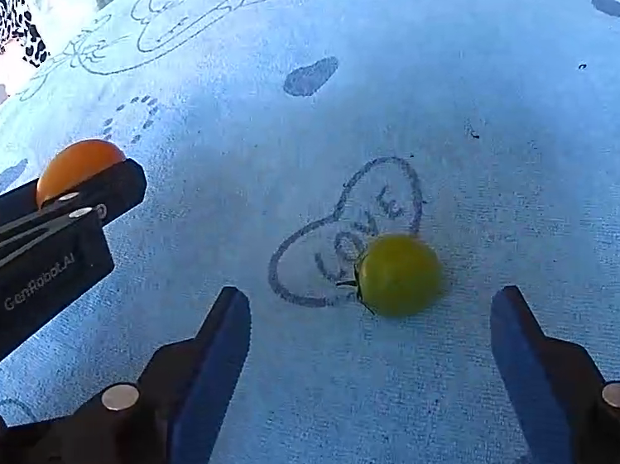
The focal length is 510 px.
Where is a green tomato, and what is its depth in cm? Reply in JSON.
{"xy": [399, 275], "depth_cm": 16.9}
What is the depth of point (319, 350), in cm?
18.0
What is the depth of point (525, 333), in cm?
9.6
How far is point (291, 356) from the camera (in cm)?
18.0
